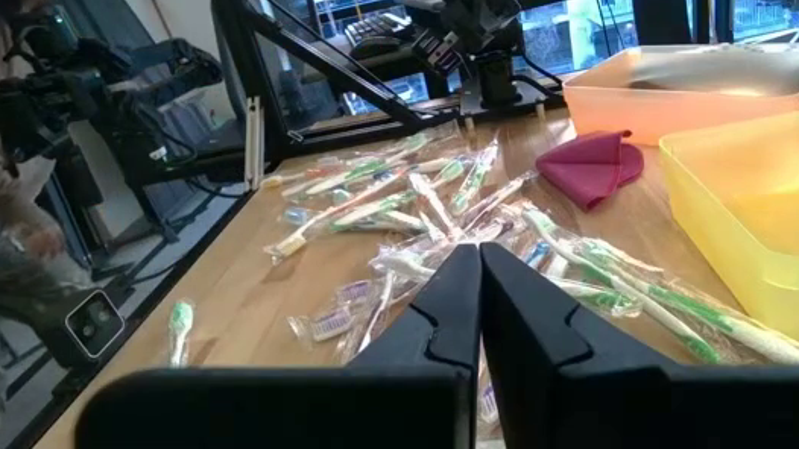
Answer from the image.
Which side of the fingers is the yellow bin located at column 790, row 184 on, and how far over?
Relative to the jaws, the side-to-side position of the yellow bin located at column 790, row 184 is 28.4cm to the right.
How much approach distance remains between the fingertips and the yellow bin located at column 790, row 184?
The along-axis distance from the fingertips to the yellow bin located at column 790, row 184 works out to 28.5cm.
Am I, at my fingertips, closer than 80cm to the magenta cloth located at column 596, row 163?
Yes.
